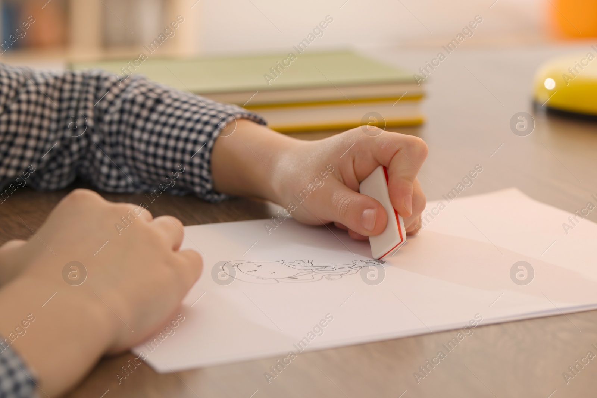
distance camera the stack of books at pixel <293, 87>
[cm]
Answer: approx. 56.4 centimeters
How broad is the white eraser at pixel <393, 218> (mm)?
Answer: approx. 16 millimeters
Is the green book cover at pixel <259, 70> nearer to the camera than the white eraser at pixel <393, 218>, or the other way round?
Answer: the white eraser
